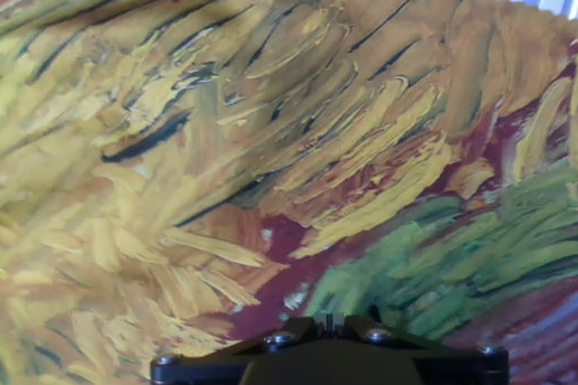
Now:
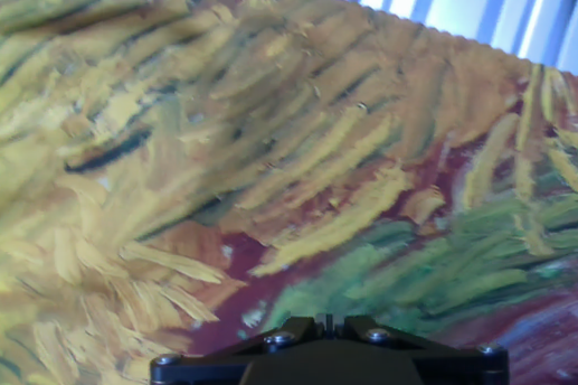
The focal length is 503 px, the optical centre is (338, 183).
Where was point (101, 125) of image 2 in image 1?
[136, 113]
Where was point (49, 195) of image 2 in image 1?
[86, 185]
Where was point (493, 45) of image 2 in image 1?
[541, 6]
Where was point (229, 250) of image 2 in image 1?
[269, 232]
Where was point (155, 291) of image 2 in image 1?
[195, 277]
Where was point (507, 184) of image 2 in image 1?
[560, 152]
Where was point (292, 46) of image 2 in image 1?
[328, 21]
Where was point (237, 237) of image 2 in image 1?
[277, 220]
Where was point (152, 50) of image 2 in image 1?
[186, 35]
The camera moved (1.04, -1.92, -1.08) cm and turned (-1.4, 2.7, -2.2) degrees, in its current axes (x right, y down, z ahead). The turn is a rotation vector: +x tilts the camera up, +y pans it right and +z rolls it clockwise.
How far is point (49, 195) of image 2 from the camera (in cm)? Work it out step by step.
In image 1: (86, 185)
Lens distortion: small
Without the rotation = (86, 185) rotated by (1.4, -2.7, 2.2) degrees = (56, 162)
Disparity in y = 162 - 195 = -33 px
Pixels from centre = 162 - 183 = -21 px
Depth = (focal length · move down - pixels from centre · move ahead) / disparity = (503 · (-1.92) - (-21) · (-1.08)) / (-33) = (-965.76 - 22.68) / (-33) = -988.44 / (-33) = 30.0 cm
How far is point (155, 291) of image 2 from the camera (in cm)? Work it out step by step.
In image 1: (195, 277)
Lens distortion: small
Without the rotation = (195, 277) rotated by (1.4, -2.7, 2.2) degrees = (166, 260)
Disparity in y = 260 - 291 = -31 px
Pixels from centre = 260 - 183 = 77 px
Depth = (focal length · move down - pixels from centre · move ahead) / disparity = (503 · (-1.92) - 77 · (-1.08)) / (-31) = (-965.76 - (-83.16)) / (-31) = -882.6 / (-31) = 28.5 cm
